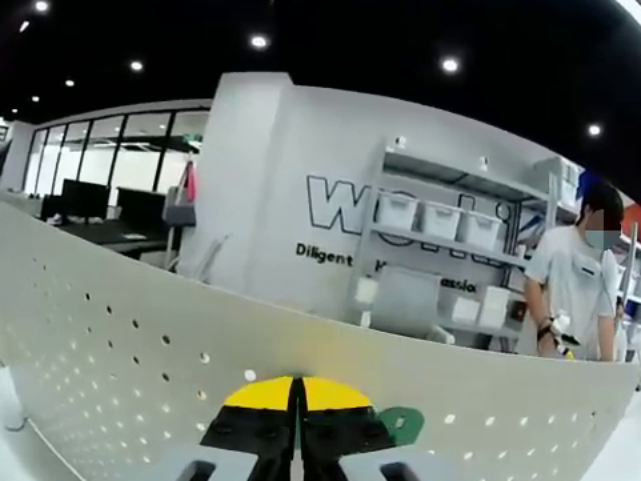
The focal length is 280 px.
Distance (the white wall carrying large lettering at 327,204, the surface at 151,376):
2.5 m
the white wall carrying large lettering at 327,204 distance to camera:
2.6 m
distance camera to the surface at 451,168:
1.9 m
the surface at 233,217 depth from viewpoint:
2.4 m
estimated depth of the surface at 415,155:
1.9 m
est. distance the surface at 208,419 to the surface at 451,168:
2.2 m
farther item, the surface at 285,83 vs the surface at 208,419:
The surface at 285,83
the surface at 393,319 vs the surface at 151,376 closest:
The surface at 151,376
